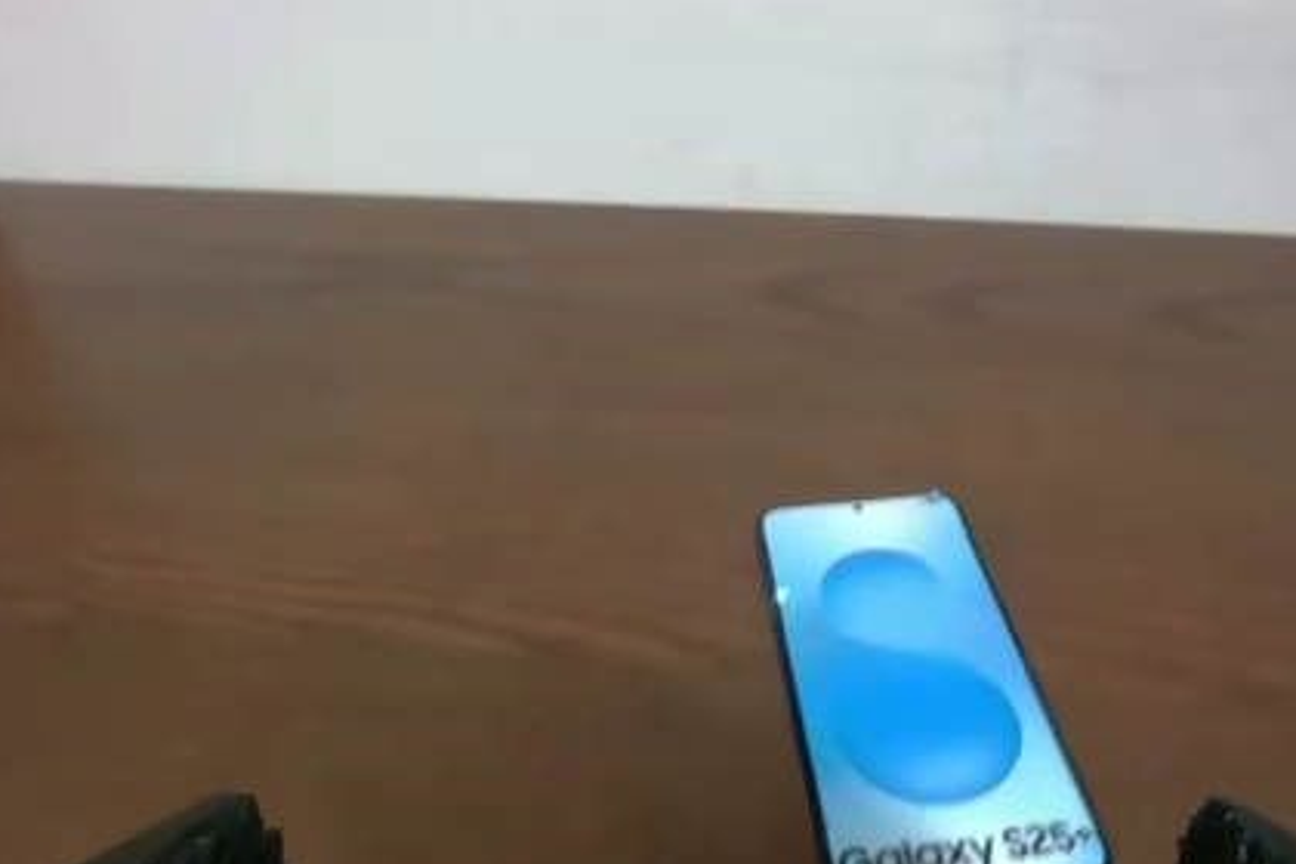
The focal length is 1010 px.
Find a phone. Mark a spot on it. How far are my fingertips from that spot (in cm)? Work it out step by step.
Where the fingertips would meet: pixel (725, 853), depth ≈ 9.5 cm
Phone: pixel (958, 819), depth ≈ 26.9 cm
Ahead = object depth − fingertip depth = 26.9 − 9.5 = 17.4 cm
Right of the fingertips ≈ 6.1 cm
Down from the fingertips ≈ 5.2 cm
Total distance = √(ahead² + right² + down²) = √(17.4² + 6.1² + 5.2²) = 19.2 cm
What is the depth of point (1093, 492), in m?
0.39
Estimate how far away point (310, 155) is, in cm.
59.4
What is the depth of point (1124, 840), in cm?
27.2
